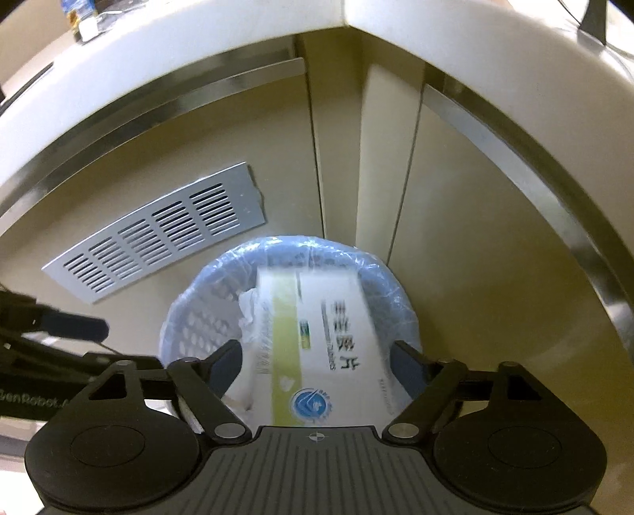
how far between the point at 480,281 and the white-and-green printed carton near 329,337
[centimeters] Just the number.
10.3

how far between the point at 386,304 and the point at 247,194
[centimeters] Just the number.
16.2

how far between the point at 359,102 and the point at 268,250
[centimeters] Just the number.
17.1

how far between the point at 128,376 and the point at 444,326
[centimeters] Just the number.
22.6

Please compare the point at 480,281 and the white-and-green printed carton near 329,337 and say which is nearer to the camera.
white-and-green printed carton near 329,337

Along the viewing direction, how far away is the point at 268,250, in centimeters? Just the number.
30.5

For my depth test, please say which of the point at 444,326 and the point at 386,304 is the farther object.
point at 386,304

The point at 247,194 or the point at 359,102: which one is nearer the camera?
point at 359,102

